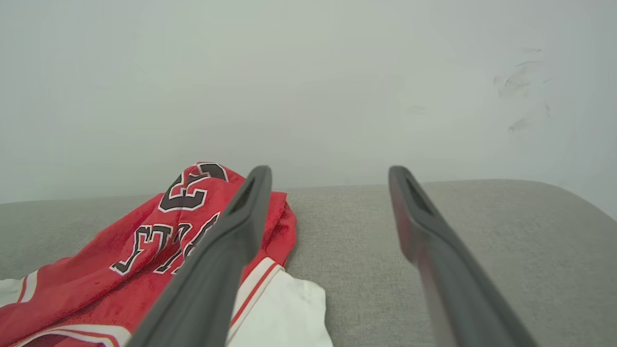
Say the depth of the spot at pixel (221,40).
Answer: roughly 55.4 cm
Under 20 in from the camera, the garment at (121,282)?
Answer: yes
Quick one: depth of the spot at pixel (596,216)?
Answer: roughly 33.9 cm
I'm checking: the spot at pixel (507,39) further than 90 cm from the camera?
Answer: no
